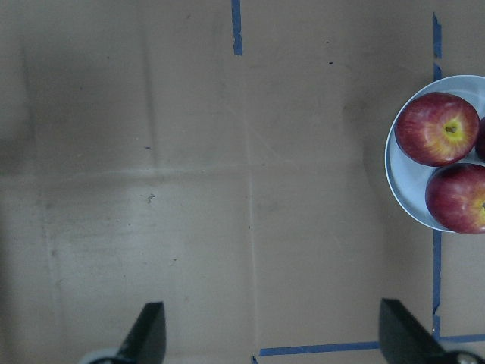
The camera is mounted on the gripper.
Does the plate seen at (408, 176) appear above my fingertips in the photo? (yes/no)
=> yes
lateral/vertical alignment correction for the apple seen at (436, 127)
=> right by 18cm and up by 9cm
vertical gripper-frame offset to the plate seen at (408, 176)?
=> up by 4cm
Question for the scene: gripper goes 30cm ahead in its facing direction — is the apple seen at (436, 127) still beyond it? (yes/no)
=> no
